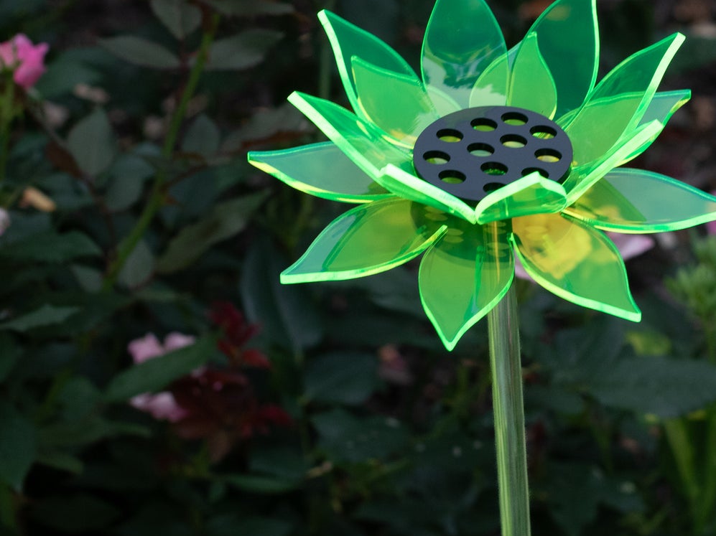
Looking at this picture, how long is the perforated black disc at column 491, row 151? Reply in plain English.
The length of the perforated black disc at column 491, row 151 is about 0.059m.

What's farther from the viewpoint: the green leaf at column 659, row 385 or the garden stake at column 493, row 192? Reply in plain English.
For the green leaf at column 659, row 385 versus the garden stake at column 493, row 192, the deeper object is the green leaf.

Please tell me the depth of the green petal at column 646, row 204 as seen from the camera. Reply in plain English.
Measured from the camera, the green petal at column 646, row 204 is 0.702m away.

